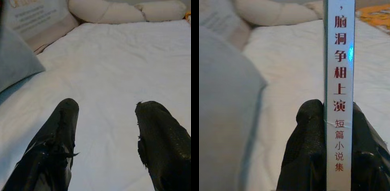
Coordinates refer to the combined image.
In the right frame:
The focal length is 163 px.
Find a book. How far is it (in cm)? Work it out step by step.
Pixel: (338, 96)
Endpoints: (324, 95), (353, 95)
Size in the image = 353 − 324 = 29 px
Physical size ≈ 1.1 cm
Depth = focal length × physical size ÷ size in the image = 163 × 1.1 ÷ 29 = 6.2 cm
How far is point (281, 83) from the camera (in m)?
0.520
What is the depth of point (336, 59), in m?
0.063
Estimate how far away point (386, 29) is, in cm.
86.1
